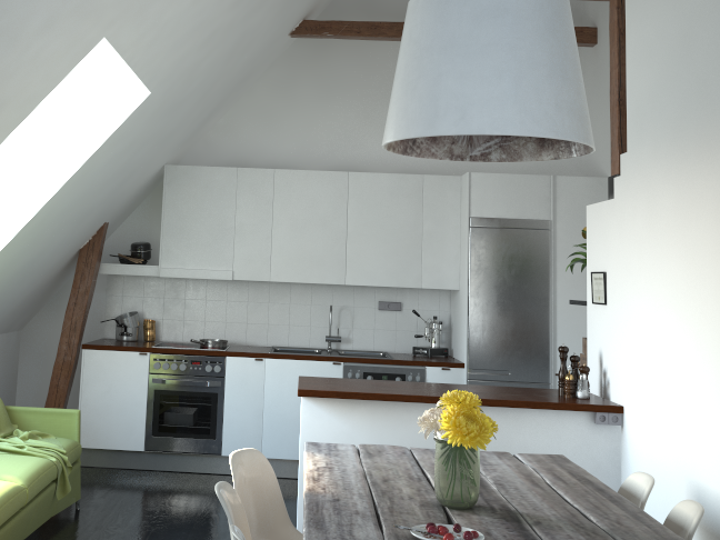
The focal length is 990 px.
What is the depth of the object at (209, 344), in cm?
793.4
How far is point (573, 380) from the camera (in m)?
5.365
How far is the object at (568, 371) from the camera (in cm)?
548.3
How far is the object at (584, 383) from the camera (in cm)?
541.6
